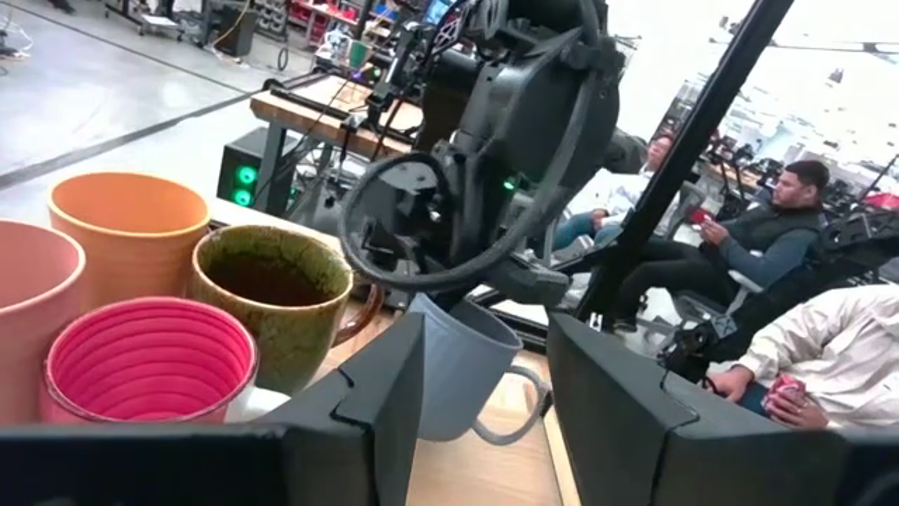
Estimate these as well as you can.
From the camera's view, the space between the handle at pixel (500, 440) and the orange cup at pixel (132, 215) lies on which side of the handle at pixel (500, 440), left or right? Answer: Left.
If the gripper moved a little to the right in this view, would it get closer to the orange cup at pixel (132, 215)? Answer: No.
